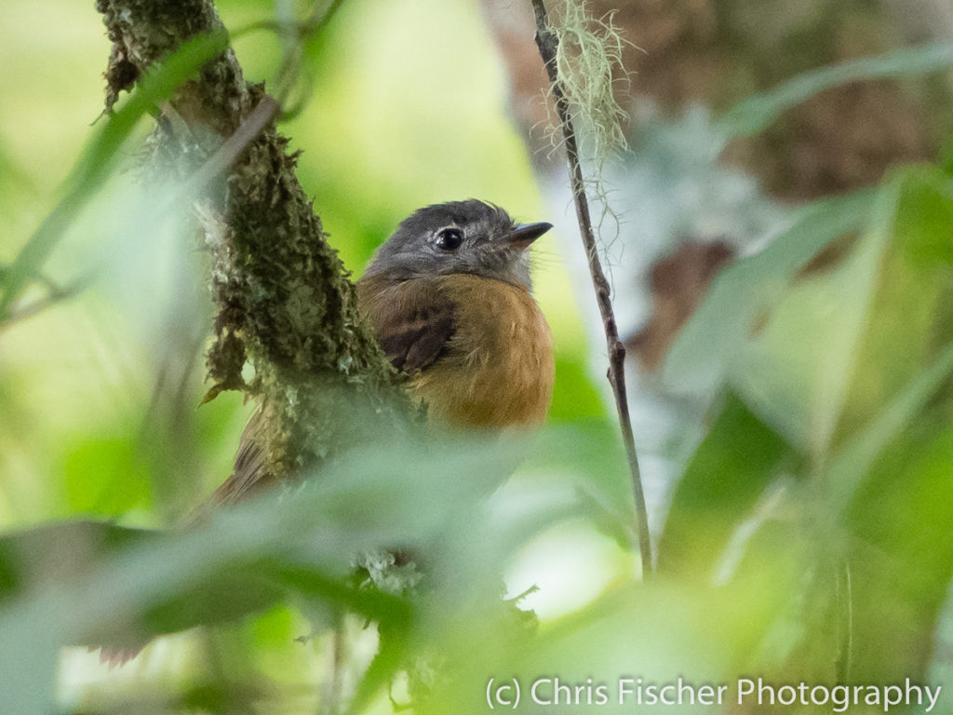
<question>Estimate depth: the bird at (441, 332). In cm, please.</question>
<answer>30.4 centimetres.</answer>
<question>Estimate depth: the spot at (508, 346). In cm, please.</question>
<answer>30.5 centimetres.</answer>
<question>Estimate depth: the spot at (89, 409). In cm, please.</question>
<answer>18.7 centimetres.</answer>
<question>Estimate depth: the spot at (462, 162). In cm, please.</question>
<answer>43.7 centimetres.</answer>
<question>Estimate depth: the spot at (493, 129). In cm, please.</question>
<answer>45.3 centimetres.</answer>
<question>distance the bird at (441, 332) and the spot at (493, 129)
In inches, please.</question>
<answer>6.4 inches.</answer>
